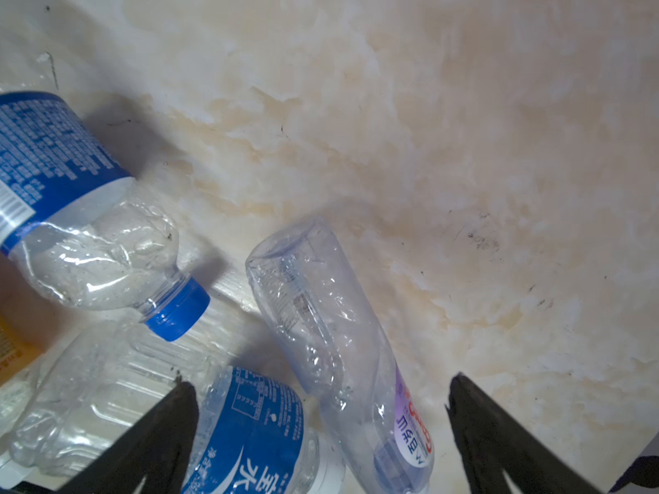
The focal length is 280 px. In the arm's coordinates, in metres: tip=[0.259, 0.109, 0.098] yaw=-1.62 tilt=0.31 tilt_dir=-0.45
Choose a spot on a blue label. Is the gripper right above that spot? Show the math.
Blue label: at (22, 158)
Spot straight below the gripper: (308, 327)
Gap right in the picture ≈ -0.105 m
Gap up in the picture ≈ 0.074 m
Picture right, in the arm's axes = (cos(yaw), sin(yaw)) = (cos(-1.62), sin(-1.62)) = (-0.049, -0.999)
Picture up, in the arm's axes = (-sin(yaw), cos(yaw)) = (0.999, -0.049)
Move = gap right × picture right + gap up × picture up = -0.105 × (-0.049, -0.999) + 0.074 × (0.999, -0.049) = (0.079, 0.101) m
Goal = tip + move = (0.259, 0.109) + (0.079, 0.101) = (0.338, 0.210) m
Distance to move = √(0.079² + 0.101²) = 0.128 m
Lined up (within 0.02 m)? 0.128 ≥ 0.02, so no
